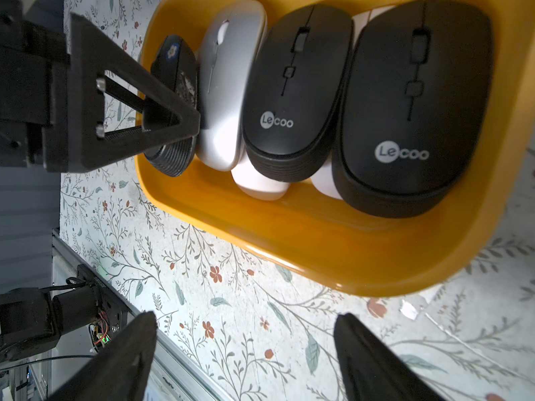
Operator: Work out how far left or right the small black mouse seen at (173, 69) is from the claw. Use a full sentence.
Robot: To line the gripper up with the small black mouse seen at (173, 69), it needs to move 52 mm left.
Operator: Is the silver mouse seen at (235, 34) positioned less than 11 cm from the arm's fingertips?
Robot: no
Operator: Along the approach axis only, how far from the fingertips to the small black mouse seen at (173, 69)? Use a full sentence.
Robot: The along-axis distance from the fingertips to the small black mouse seen at (173, 69) works out to 110 mm.
